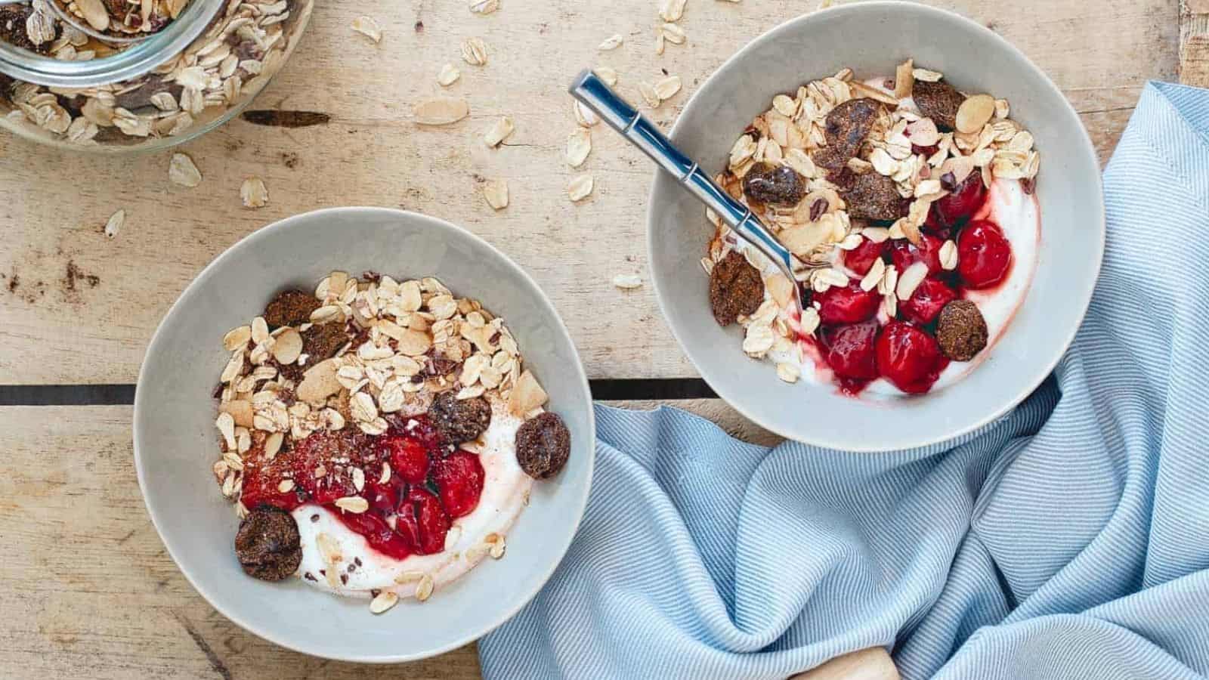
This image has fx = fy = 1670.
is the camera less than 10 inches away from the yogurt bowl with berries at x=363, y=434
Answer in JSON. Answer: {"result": false}
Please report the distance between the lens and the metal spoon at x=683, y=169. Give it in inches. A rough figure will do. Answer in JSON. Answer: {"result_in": 22}
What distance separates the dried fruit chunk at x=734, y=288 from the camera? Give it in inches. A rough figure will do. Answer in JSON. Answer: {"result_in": 23}
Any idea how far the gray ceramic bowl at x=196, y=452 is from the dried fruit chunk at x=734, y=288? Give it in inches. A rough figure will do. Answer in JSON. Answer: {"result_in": 8}
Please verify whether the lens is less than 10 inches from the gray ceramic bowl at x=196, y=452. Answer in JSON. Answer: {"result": false}
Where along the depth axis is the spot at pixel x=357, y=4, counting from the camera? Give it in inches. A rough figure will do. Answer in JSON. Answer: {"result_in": 23}
